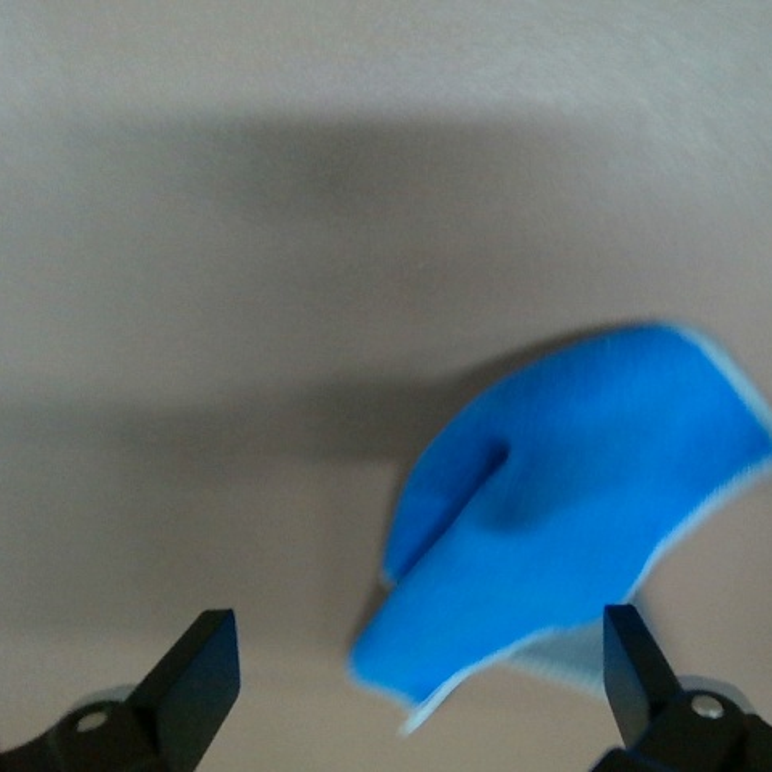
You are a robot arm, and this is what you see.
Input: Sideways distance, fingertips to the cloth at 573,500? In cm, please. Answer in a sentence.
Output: The side-to-side move that centers the gripper on the cloth at 573,500 is 5 cm to the right.
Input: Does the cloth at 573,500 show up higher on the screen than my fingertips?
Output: Yes.
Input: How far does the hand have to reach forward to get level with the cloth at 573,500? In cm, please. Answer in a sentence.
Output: For the fingertips to be even with the cloth at 573,500, the arm must advance 7 cm.
